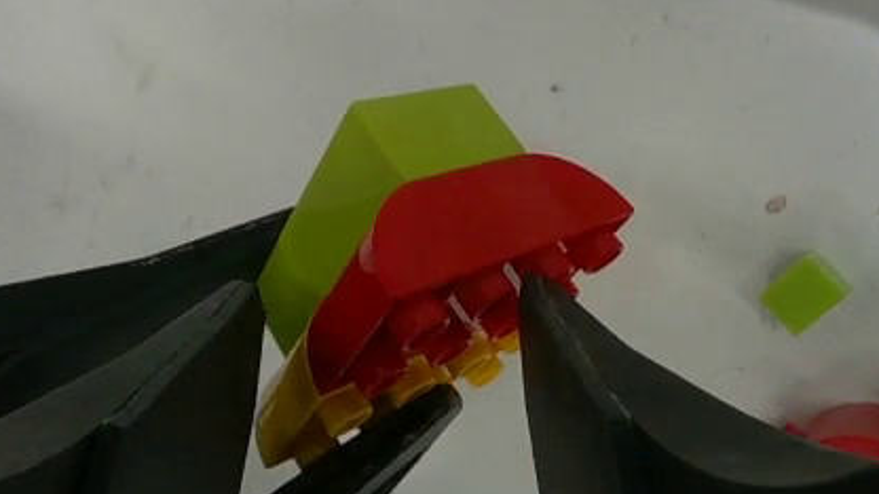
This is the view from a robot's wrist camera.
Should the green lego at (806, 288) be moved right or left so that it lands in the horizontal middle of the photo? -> Left
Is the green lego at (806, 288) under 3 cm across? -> Yes
